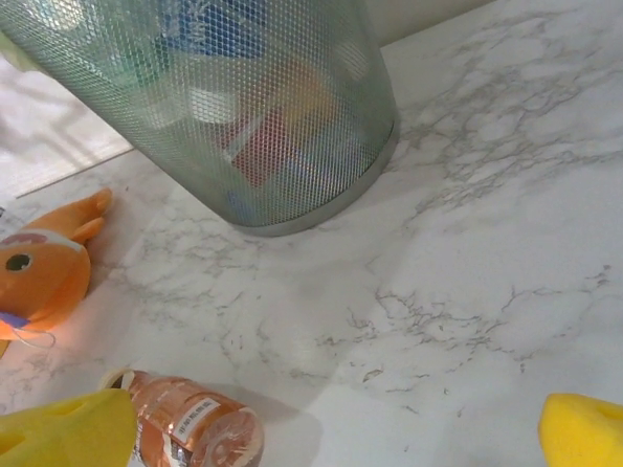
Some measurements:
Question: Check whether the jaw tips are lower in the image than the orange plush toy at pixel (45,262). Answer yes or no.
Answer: Yes

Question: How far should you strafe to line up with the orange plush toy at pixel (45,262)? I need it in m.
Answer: 0.291 meters left

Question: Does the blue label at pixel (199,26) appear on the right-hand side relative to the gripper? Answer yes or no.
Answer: No

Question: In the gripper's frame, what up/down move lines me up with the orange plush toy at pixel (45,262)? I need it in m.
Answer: 0.104 meters down

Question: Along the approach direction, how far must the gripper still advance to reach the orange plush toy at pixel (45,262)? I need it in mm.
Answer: 293 millimeters

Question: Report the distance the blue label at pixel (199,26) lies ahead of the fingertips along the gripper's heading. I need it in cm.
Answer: 18.3 centimeters

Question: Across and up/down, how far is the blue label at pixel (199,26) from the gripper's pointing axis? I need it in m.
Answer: 0.076 meters left, 0.092 meters up

